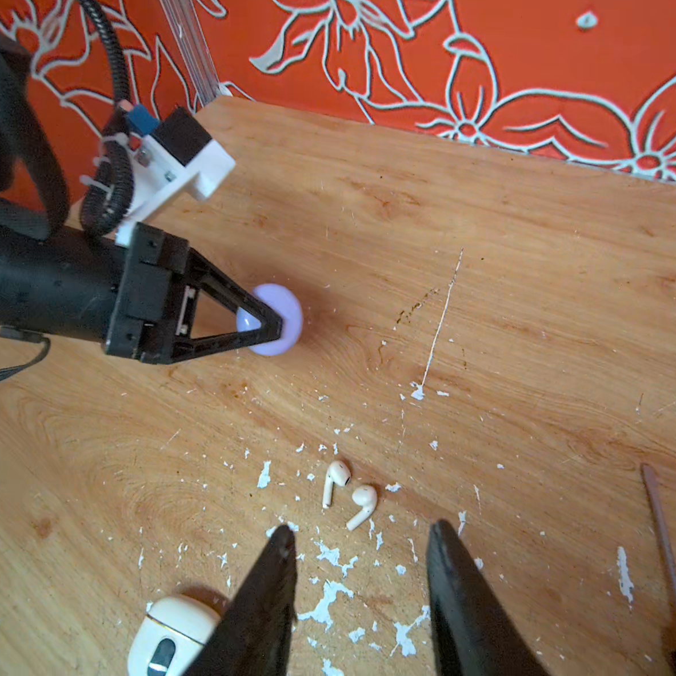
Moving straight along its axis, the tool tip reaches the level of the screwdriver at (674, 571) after 3.4 in.
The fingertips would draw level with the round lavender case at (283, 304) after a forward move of 7.8 in.
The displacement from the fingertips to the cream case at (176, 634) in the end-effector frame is 4.4 in left, 6.9 in down and 2.7 in forward.
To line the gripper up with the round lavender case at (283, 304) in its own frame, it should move 2.2 in left and 1.2 in down.
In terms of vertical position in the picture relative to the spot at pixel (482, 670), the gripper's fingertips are further up.
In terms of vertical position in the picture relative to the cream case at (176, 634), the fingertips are further up.
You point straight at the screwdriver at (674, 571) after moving 7.8 in right and 6.0 in down.
